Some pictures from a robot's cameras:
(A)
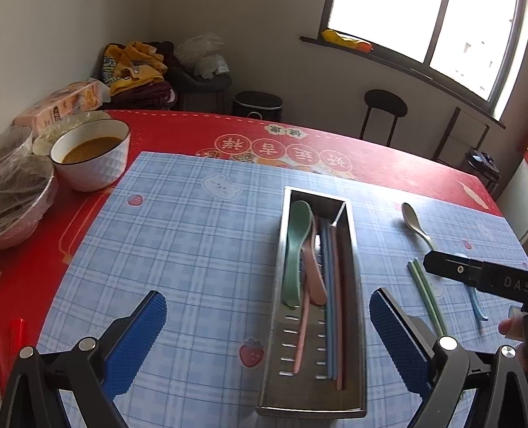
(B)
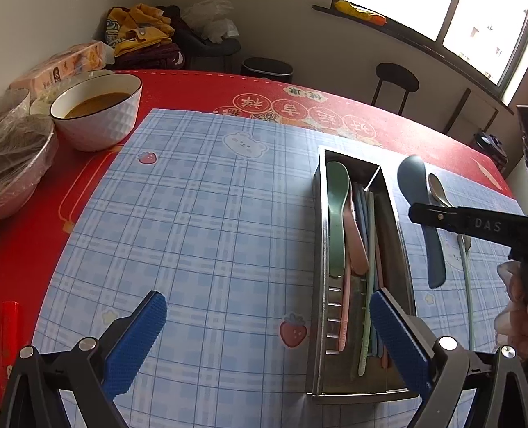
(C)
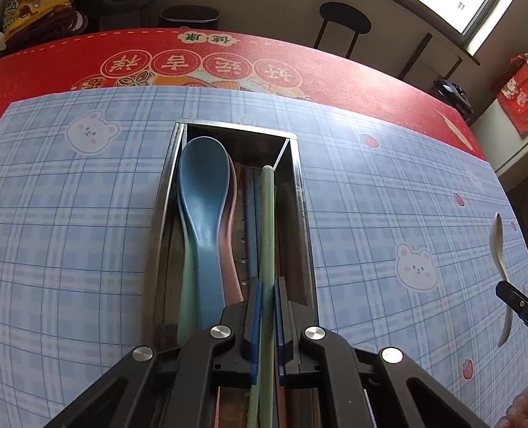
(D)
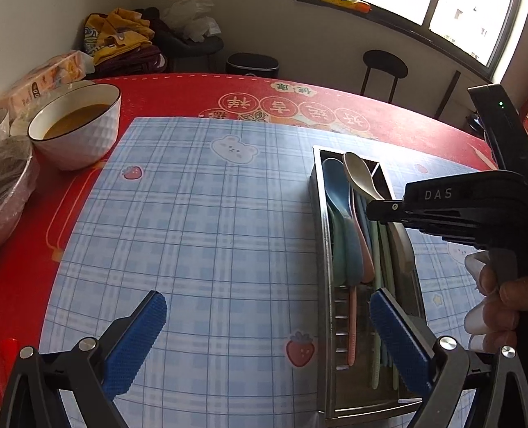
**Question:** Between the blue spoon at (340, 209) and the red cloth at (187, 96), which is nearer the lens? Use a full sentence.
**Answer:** Of the red cloth at (187, 96) and the blue spoon at (340, 209), the one in front from the camera's view is the blue spoon.

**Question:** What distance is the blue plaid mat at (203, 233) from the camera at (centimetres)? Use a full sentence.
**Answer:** The blue plaid mat at (203, 233) is at a depth of 24.3 cm.

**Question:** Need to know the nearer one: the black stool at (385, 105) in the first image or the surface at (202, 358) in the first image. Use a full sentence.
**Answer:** Comparing the black stool at (385, 105) in the first image with the surface at (202, 358) in the first image, the nearer to the camera is the surface at (202, 358) in the first image.

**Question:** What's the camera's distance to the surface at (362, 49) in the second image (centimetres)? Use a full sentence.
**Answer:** The distance from the camera to the surface at (362, 49) in the second image is 99.1 cm.

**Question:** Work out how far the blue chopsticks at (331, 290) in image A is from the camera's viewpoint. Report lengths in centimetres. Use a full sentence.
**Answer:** The estimated depth of the blue chopsticks at (331, 290) in image A from the camera is 28.4 cm.

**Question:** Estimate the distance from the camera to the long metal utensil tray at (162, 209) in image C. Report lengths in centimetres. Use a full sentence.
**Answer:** The camera is separated from the long metal utensil tray at (162, 209) in image C by 13.9 cm.

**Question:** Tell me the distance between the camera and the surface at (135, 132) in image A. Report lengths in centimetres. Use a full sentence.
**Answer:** The estimated depth of the surface at (135, 132) in image A from the camera is 48.8 cm.

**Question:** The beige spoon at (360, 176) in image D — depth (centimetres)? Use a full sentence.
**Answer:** From where the picture was taken, the beige spoon at (360, 176) in image D is about 24.7 cm away.

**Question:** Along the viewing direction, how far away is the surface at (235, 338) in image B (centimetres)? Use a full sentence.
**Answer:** Measured from the camera, the surface at (235, 338) in image B is 18.9 cm away.

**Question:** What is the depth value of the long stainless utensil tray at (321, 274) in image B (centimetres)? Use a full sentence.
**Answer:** Looking through the camera, the long stainless utensil tray at (321, 274) in image B is about 19.7 cm away.

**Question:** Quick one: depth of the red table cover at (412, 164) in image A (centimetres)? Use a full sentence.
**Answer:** In camera coordinates, the red table cover at (412, 164) in image A has a depth of 58.3 cm.

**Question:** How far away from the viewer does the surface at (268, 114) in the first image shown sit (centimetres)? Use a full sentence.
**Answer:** The depth at the surface at (268, 114) in the first image shown is 106.3 cm.

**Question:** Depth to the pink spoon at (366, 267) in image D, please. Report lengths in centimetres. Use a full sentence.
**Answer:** In camera coordinates, the pink spoon at (366, 267) in image D has a depth of 22.8 cm.

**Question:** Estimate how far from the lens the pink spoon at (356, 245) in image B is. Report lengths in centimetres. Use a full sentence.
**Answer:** The image puts the pink spoon at (356, 245) in image B at a depth of 24.9 cm.

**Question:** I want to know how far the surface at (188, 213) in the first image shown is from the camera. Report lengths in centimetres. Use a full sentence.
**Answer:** The surface at (188, 213) in the first image shown sits 34.4 cm from the camera.

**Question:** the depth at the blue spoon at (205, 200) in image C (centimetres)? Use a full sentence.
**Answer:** Along the camera's viewing axis, the blue spoon at (205, 200) in image C is 16.6 cm out.

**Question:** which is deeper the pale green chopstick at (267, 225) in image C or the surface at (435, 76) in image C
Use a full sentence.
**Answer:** Of the pale green chopstick at (267, 225) in image C and the surface at (435, 76) in image C, the one sitting further away is the surface at (435, 76) in image C.

